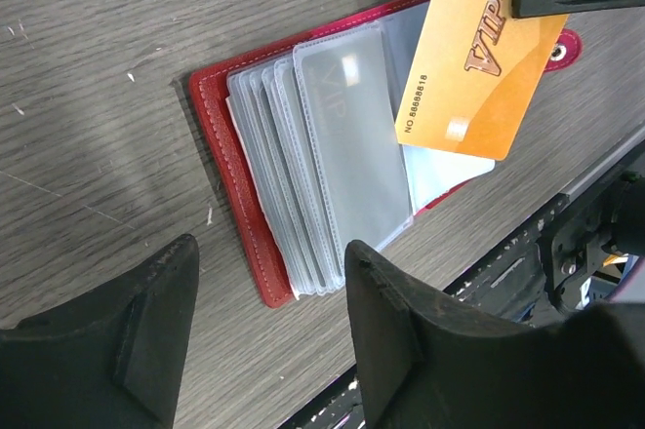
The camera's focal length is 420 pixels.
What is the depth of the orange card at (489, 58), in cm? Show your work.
Real size ≈ 5.4 cm
Endpoints: (419, 38), (541, 74)
Size in pixels = √((541 - 419)² + (74 - 38)²) = 127 px
Distance from the camera = focal length · real size / size in pixels = 420 · 5.4 / 127 = 17.9 cm
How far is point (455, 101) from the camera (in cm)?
17.8
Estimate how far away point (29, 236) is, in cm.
13.2
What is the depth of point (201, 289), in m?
0.167
